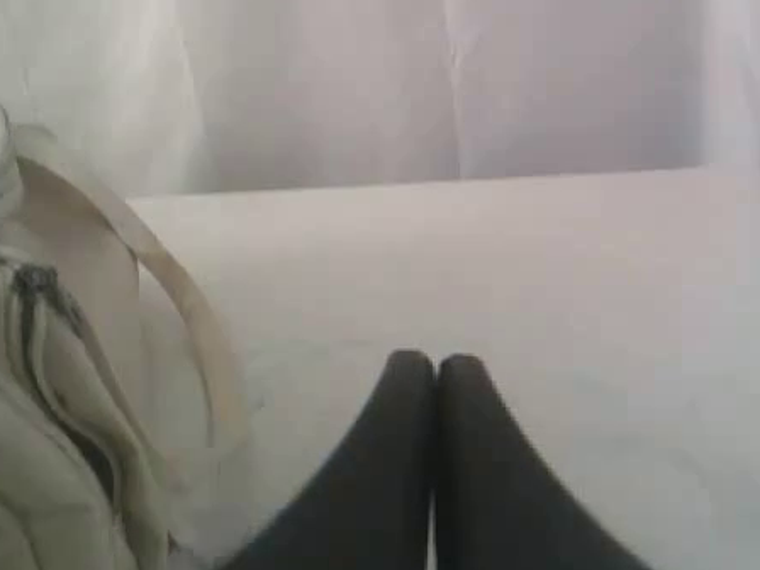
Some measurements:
gripper tip distance to the bag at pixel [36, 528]: 20 cm
